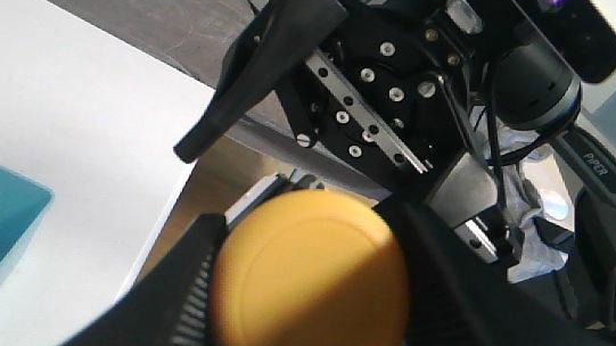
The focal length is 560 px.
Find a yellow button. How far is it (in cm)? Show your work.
Position in the image: (309, 298)
Endpoints: (210, 295), (408, 295)
Span in the image = 408 - 210 = 198 px
Actual span ~ 3.5 cm
Depth = focal length * actual span / span in the image = 560 * 3.5 / 198 = 9.9 cm
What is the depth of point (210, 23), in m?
1.230
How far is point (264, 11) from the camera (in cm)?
19.9
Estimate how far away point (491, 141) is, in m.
0.228
